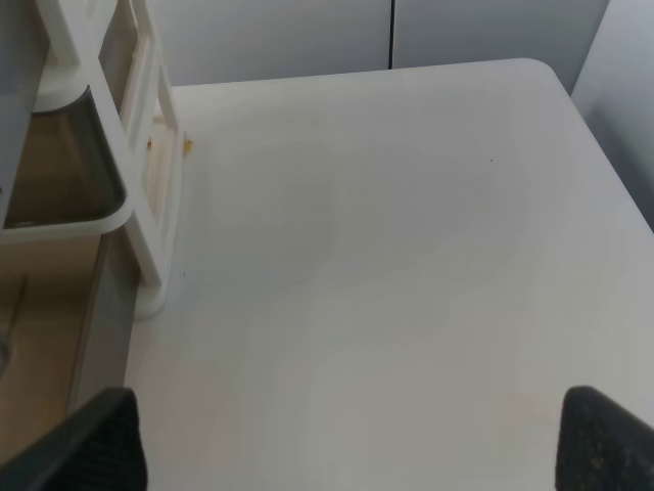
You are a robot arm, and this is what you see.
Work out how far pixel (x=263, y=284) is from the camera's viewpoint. 469 mm.
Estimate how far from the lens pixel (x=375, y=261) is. 483 mm.
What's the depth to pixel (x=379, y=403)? 406 mm.
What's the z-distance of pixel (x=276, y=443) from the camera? 389 mm.
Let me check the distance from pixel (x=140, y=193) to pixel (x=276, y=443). 184 mm.
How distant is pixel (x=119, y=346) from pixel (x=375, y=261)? 196 mm.
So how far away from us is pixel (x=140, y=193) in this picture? 415 mm.
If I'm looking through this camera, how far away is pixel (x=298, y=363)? 425 mm.
